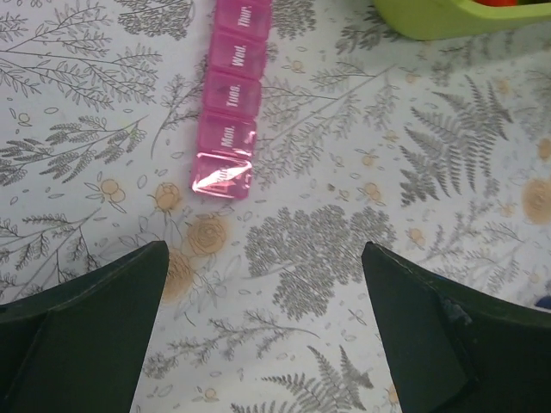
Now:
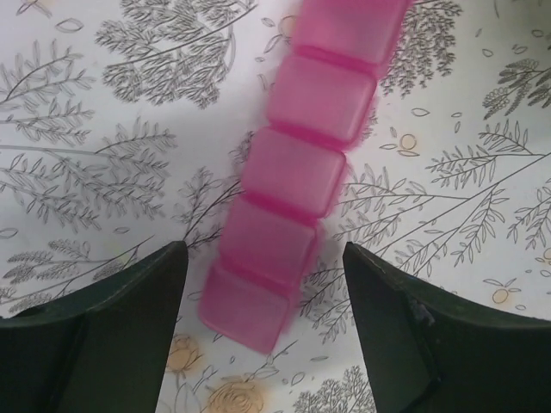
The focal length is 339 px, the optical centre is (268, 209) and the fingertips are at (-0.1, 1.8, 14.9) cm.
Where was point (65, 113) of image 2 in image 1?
[93, 38]
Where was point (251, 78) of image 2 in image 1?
[205, 25]
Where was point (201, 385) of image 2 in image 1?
[182, 221]
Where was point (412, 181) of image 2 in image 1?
[303, 87]
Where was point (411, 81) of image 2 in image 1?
[294, 32]
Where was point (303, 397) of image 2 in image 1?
[252, 230]
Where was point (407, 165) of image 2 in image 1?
[298, 78]
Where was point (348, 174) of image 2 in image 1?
[265, 81]
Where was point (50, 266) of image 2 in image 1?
[78, 133]
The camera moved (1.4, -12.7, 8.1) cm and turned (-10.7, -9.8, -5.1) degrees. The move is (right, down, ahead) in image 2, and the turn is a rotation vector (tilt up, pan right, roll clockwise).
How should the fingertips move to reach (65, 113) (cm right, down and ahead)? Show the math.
Match in image 1: (93, 38)
Lens distortion: small
Without the rotation = (93, 38) rotated by (10.7, 9.8, 5.1) degrees = (164, -48)
Disparity in y = -48 - 113 = -161 px
Pixels from centre = -48 - 209 = -257 px
Depth = (focal length * move down - pixels from centre * move ahead) / disparity = (339 * (-12.7) - (-257) * 8.1) / (-161) = (-4305.3 - (-2081.7)) / (-161) = -2223.6 / (-161) = 13.8 cm
Right of the camera ≈ -8.4 cm
Down from the camera ≈ -4.0 cm
From the fingertips = (right, down, depth) - fingertips = (-8.4, -4.0, 13.8) - (-0.1, 1.8, 14.9) = (-8.3, -5.8, -1.1) cm
Between the fingers? no
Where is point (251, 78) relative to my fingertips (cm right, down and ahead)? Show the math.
Match in image 1: (205, 25)
Lens distortion: small
Without the rotation = (205, 25) rotated by (10.7, 9.8, 5.1) degrees = (281, -67)
Disparity in y = -67 - 78 = -145 px
Pixels from centre = -67 - 209 = -276 px
Depth = (focal length * move down - pixels from centre * move ahead) / disparity = (339 * (-12.7) - (-276) * 8.1) / (-145) = (-4305.3 - (-2235.6)) / (-145) = -2069.7 / (-145) = 14.3 cm
Right of the camera = (x - centre x) * depth / focal length = (251 - 268) * 14.3 / 339 = -0.7 cm
Down from the camera = (y - centre y) * depth / focal length = (78 - 209) * 14.3 / 339 = -5.5 cm
From the fingertips = (right, down, depth) - fingertips = (-0.7, -5.5, 14.3) - (-0.1, 1.8, 14.9) = (-0.6, -7.3, -0.6) cm
Between the fingers? no
